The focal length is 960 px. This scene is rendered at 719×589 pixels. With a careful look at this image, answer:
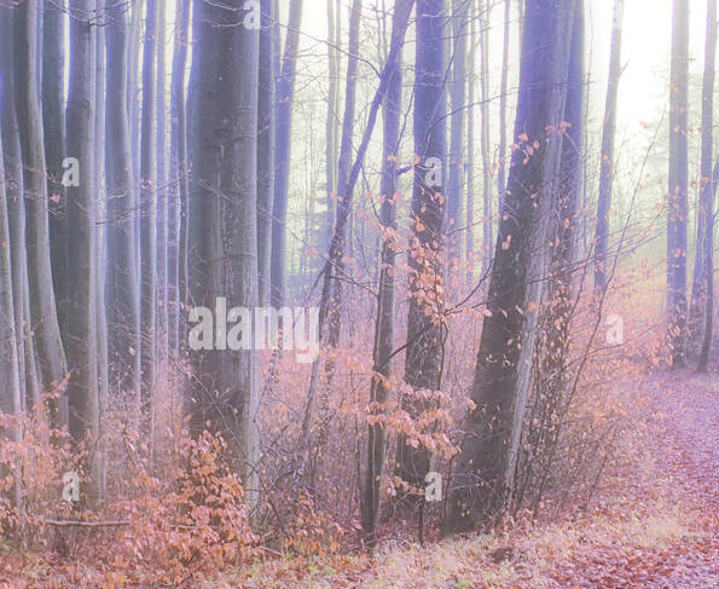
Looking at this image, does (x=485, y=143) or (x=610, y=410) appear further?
(x=485, y=143)

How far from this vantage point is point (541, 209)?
10.4m

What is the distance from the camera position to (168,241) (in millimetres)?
20921

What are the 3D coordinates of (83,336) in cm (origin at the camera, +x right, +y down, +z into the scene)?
(-305, 47, 1038)

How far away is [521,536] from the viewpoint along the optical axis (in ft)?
33.1

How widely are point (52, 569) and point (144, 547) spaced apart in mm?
1132

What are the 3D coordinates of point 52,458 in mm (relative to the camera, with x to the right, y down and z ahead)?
(-3435, 1832, 10343)

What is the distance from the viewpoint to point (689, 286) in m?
34.9

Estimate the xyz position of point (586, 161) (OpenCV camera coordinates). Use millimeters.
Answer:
(4805, -2794, 21761)

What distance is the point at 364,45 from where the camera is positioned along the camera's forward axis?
17910mm

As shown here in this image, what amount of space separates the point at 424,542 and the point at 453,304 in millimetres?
2761

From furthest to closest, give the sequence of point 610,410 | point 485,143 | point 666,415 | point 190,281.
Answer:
point 485,143
point 666,415
point 610,410
point 190,281

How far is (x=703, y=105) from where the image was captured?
2628 cm

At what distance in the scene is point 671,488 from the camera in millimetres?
13224

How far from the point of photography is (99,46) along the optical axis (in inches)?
457

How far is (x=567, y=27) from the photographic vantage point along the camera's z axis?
34.4ft

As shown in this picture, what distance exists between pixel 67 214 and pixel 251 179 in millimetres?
3552

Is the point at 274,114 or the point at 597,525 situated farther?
the point at 274,114

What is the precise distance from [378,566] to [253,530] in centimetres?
124

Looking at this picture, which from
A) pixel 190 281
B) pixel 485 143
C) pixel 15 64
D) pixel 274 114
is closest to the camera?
pixel 190 281

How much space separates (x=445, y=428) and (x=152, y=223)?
10393mm

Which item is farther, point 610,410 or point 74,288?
point 610,410

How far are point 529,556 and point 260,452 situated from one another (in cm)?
275
